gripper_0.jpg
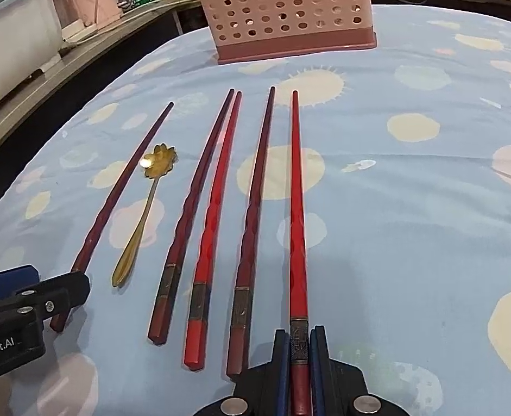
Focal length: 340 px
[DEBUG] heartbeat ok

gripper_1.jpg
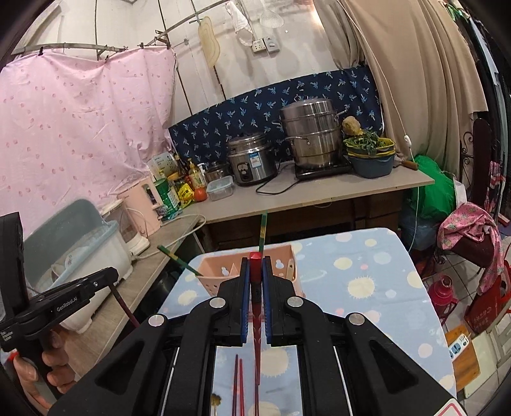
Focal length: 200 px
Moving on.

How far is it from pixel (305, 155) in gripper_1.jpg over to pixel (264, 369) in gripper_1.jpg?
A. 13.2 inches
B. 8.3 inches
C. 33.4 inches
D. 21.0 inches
C.

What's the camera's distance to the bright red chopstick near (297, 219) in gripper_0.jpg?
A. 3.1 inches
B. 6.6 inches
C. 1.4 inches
B.

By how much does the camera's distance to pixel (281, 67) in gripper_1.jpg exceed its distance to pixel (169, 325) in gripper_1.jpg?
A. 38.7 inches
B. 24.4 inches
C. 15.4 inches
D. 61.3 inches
A.

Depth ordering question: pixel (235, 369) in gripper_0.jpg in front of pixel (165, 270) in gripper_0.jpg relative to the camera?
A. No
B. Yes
B.

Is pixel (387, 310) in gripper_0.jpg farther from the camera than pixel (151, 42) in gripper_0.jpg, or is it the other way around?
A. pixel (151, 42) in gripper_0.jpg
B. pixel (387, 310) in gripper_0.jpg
A.

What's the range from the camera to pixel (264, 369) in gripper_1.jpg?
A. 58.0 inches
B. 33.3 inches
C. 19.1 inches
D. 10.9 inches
D.

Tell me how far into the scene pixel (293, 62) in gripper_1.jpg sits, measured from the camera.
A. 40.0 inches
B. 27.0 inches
A.

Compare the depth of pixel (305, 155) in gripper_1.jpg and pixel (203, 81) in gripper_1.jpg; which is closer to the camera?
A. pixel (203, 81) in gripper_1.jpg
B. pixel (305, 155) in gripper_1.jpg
B.

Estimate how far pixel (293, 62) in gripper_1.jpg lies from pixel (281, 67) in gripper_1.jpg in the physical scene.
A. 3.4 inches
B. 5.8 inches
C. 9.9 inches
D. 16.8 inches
A.

